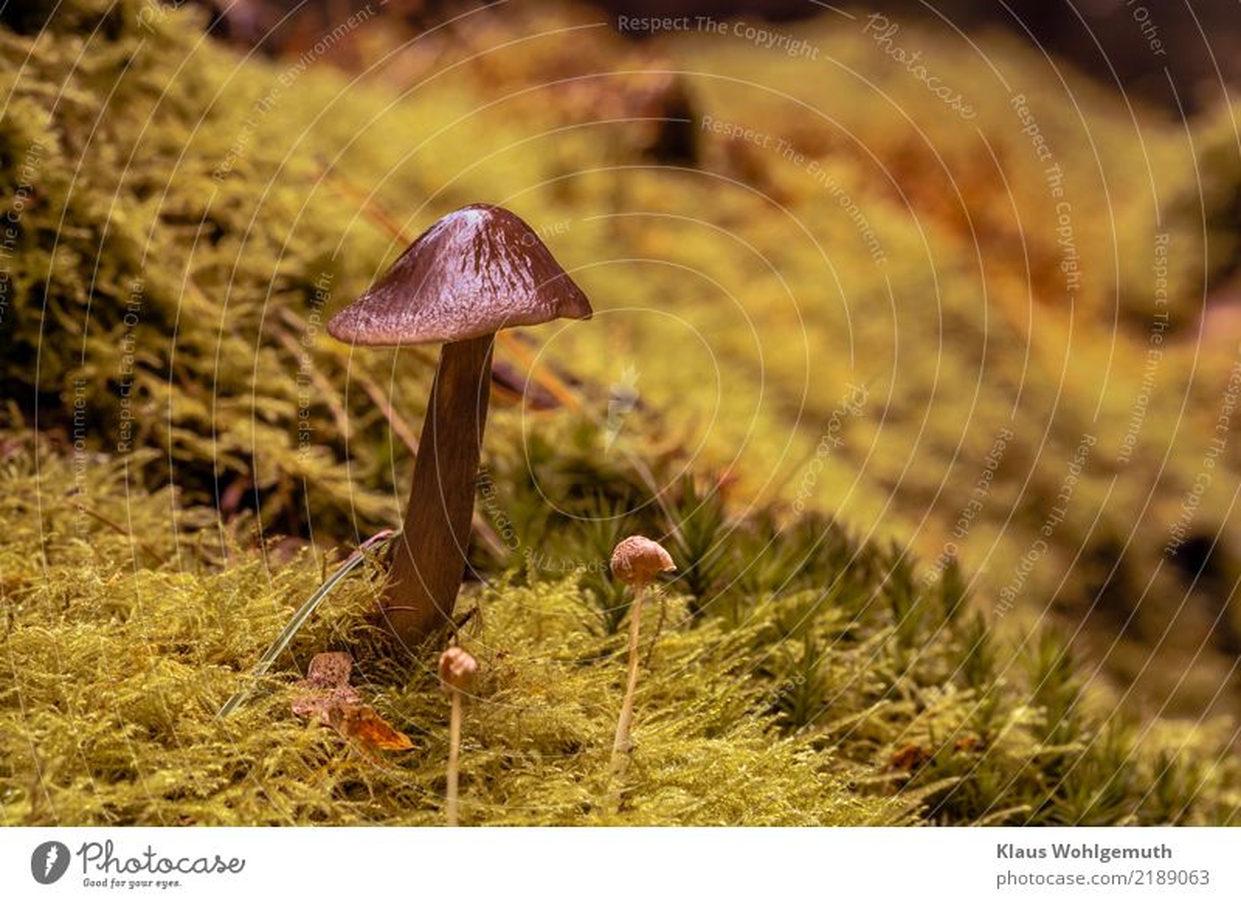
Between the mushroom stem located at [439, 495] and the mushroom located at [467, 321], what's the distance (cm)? It's about 4.2 centimetres.
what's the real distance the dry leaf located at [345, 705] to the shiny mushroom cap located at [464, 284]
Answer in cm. Roughly 7.1 centimetres in a straight line.
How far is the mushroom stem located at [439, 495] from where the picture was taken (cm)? Close to 27.2 centimetres.
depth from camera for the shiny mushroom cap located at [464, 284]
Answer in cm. 24.4 centimetres or so.
